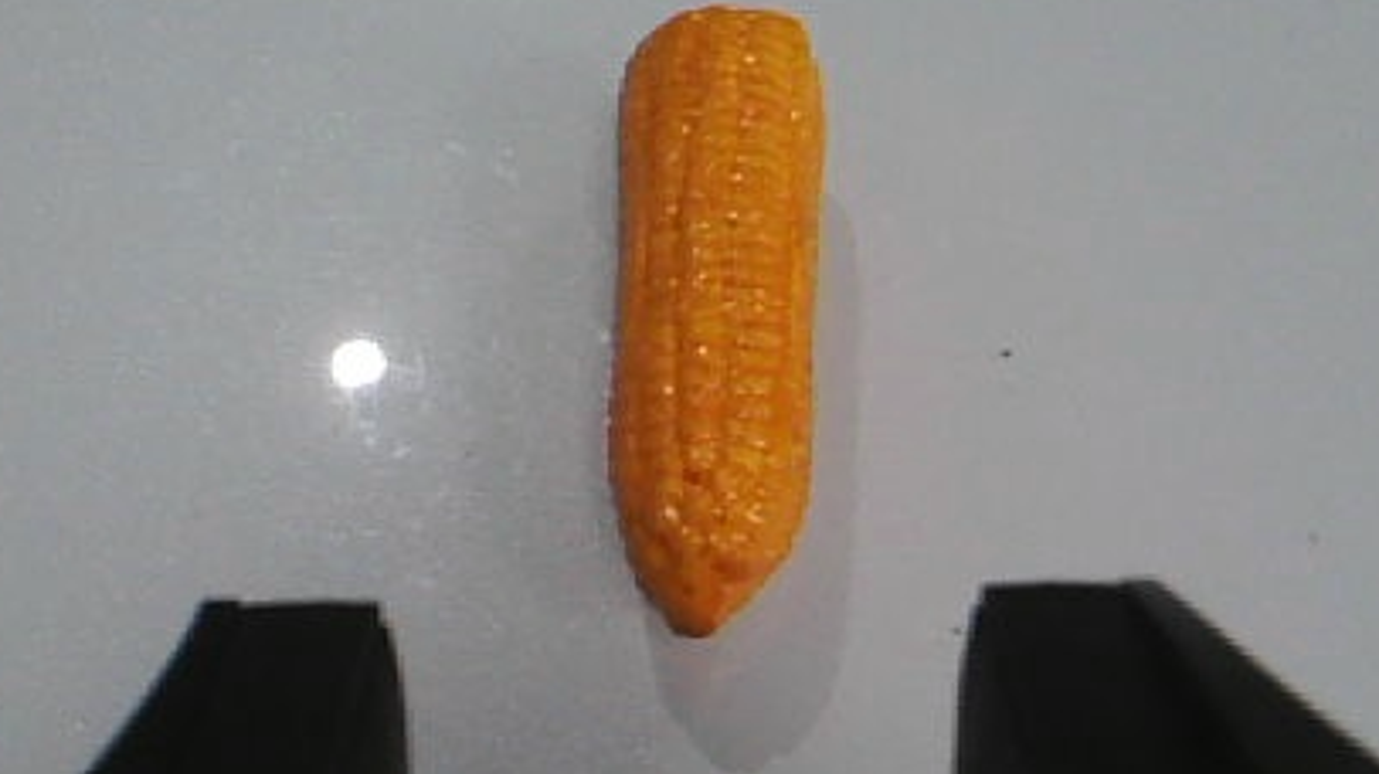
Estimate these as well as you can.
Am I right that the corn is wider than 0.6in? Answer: Yes.
